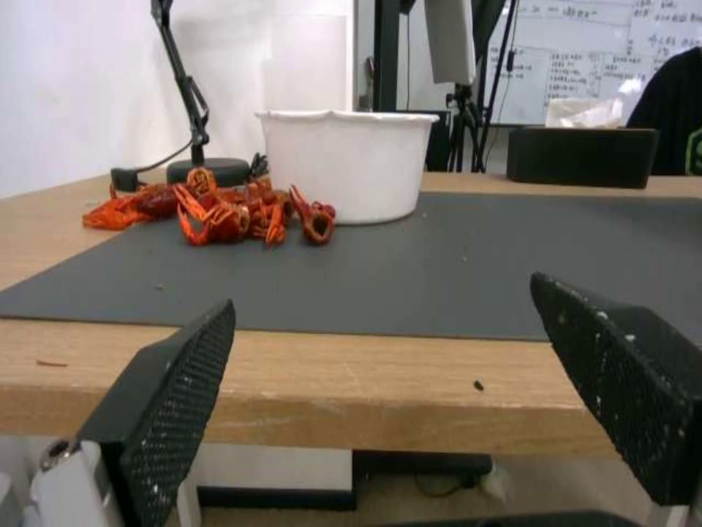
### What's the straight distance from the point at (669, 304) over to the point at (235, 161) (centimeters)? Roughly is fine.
Close to 63 cm.

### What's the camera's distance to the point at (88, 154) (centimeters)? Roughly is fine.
Around 80 cm.

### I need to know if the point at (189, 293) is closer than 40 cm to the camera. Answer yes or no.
yes

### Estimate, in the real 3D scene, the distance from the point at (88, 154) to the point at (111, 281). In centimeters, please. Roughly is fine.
I get 70 cm.

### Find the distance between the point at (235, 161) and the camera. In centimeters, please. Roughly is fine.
The point at (235, 161) sits about 67 cm away.

